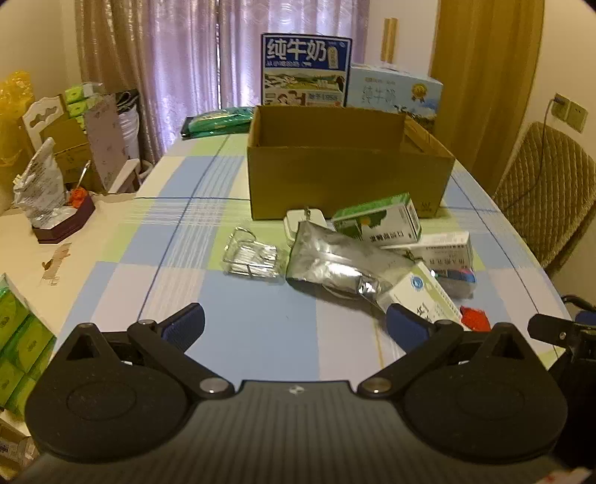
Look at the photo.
true distance pixel (234, 2) to the checked table at (242, 328): 161.8 centimeters
depth at pixel (316, 77): 62.1 centimeters
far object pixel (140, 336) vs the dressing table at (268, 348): Dressing table not visible
foil pouch position in the image: (335, 266)
open carton visible: Yes
depth at the green box at (378, 223): 34.8 centimeters
pixel (350, 83) depth (from camera): 63.0 centimeters
